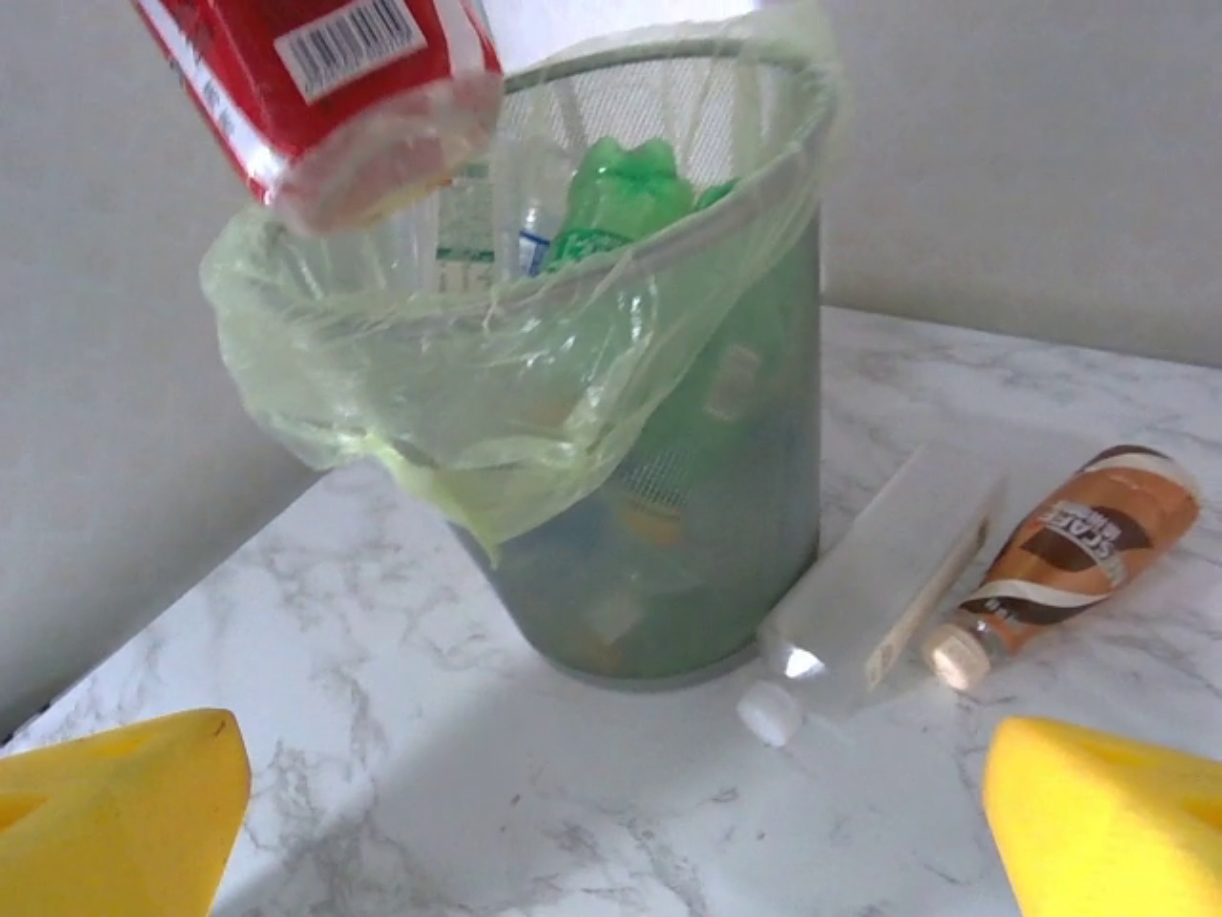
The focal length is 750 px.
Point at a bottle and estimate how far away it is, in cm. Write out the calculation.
Location: (1131, 505)
Endpoints: (937, 673), (1175, 464)
Size in the image = sqrt((1175 - 937)^2 + (673 - 464)^2) = 317 px
True size ≈ 16.8 cm
Distance = focal length * true size / size in the image = 750 * 16.8 / 317 = 39.7 cm
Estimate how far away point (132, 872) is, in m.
0.074
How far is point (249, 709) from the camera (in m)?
0.509
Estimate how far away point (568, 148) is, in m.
0.458
